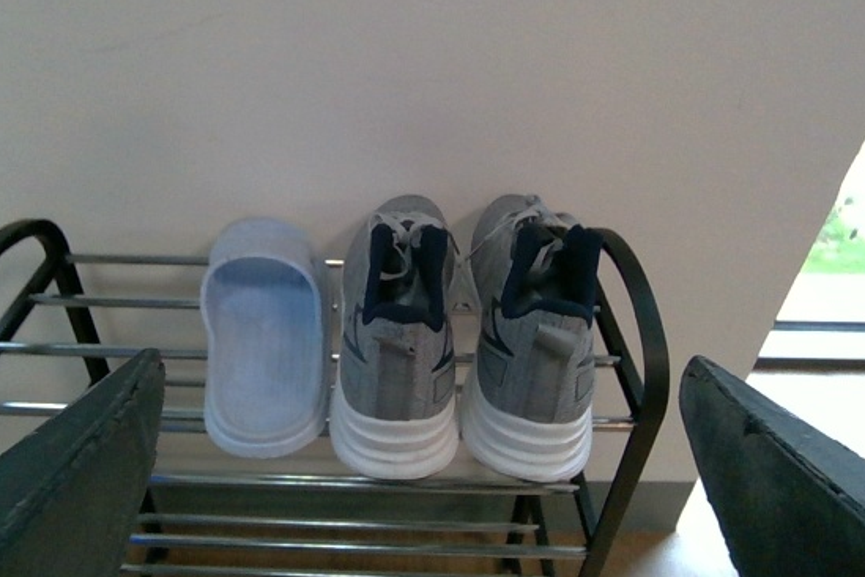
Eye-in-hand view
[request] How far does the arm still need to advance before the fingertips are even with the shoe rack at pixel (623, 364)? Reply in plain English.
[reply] The fingertips would come level with the shoe rack at pixel (623, 364) after a forward move of 0.259 meters.
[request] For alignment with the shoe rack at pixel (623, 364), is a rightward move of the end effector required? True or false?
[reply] true
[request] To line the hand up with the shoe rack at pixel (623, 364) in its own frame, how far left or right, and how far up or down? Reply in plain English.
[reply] The in-plane displacement from the gripper axis to the shoe rack at pixel (623, 364) amounts to 0.167 meters right and 0.232 meters down.
